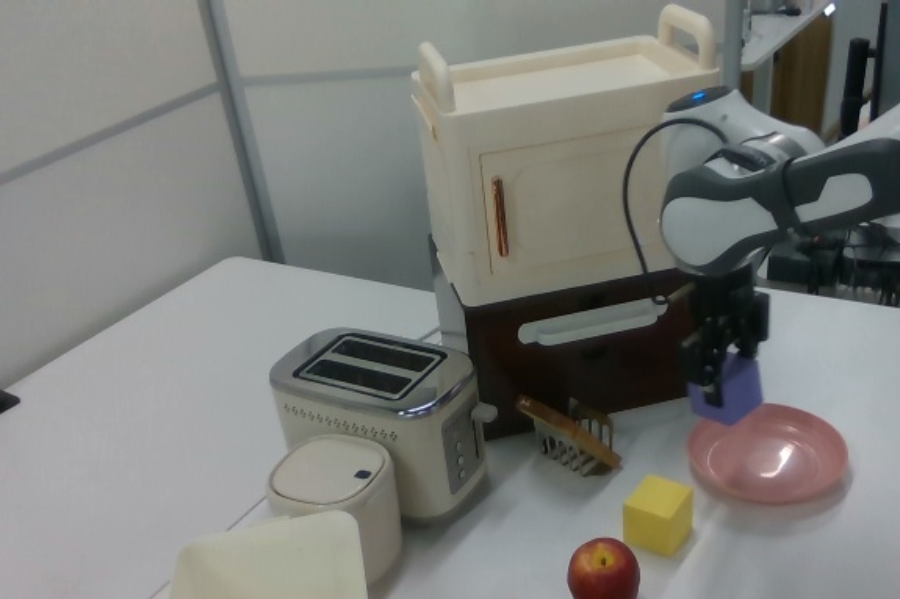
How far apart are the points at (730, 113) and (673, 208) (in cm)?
12.8
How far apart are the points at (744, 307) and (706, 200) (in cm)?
22.9
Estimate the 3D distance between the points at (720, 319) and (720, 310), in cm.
2.8
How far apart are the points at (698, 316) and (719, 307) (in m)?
0.029
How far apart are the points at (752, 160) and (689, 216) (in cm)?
8.0
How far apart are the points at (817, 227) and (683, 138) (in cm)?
21.1
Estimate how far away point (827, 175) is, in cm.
74.5
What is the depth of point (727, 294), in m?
1.020
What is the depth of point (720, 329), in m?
1.060
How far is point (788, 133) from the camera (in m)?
0.891
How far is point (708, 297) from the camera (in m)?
1.027
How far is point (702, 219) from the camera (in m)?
0.842
